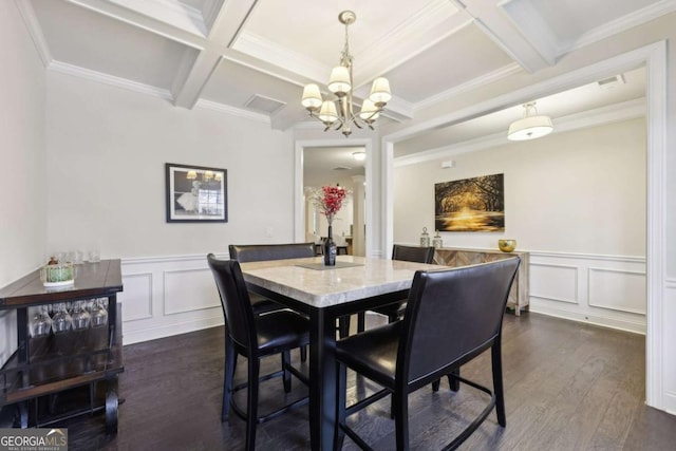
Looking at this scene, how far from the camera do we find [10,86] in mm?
1761

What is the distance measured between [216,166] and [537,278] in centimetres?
439

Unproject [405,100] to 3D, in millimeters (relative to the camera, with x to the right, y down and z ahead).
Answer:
(733, -1361, 3277)

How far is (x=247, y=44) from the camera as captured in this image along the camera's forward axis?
222cm

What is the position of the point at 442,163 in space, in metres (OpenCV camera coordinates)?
(1.81, -1.08, 5.22)

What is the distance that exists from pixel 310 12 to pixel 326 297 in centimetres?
187

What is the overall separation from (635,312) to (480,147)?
2779mm

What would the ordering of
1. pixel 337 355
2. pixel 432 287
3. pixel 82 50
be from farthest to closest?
pixel 82 50 → pixel 337 355 → pixel 432 287

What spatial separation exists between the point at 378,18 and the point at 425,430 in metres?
2.60

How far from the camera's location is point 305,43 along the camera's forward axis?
2305 mm

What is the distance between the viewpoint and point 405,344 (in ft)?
3.80

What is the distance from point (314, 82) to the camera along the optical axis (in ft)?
8.65

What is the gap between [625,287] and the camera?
334cm

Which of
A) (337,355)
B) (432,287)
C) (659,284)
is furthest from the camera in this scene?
(659,284)

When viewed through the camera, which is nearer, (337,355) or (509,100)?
(337,355)

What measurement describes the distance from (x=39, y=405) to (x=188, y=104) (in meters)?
2.72

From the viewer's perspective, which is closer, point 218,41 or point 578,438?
point 578,438

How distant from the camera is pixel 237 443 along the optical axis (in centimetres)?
159

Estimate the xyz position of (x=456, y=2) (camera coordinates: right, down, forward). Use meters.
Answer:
(0.68, -1.27, 1.71)

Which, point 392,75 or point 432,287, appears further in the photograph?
point 392,75

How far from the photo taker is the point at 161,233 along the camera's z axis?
125 inches

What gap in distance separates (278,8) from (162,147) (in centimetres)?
199

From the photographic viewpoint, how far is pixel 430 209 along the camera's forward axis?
5.48m
